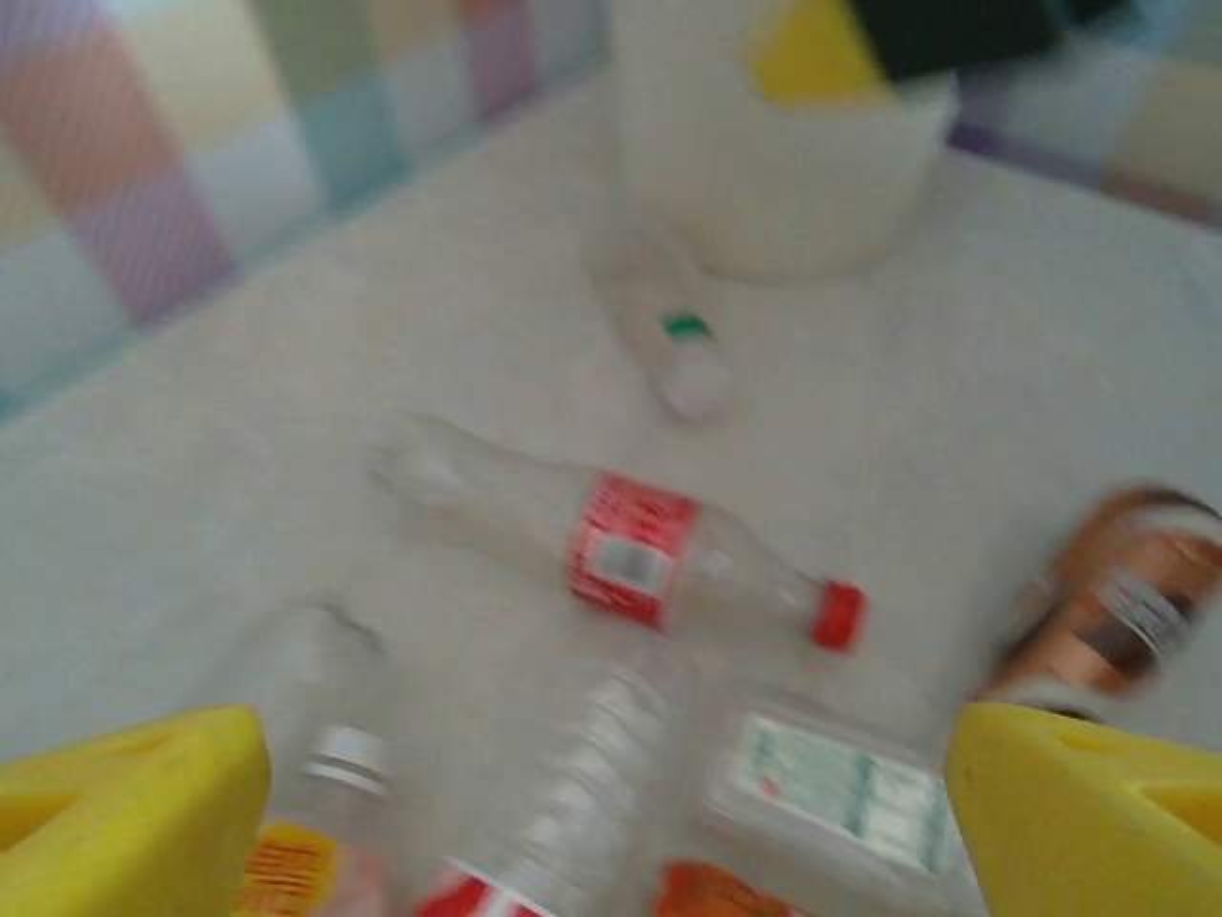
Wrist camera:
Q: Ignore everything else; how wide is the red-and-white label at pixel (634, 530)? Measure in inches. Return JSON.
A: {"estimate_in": 1.9}
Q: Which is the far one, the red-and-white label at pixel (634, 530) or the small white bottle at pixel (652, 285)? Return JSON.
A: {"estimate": "small white bottle"}
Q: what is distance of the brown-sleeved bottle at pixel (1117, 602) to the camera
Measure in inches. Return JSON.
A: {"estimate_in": 11.9}
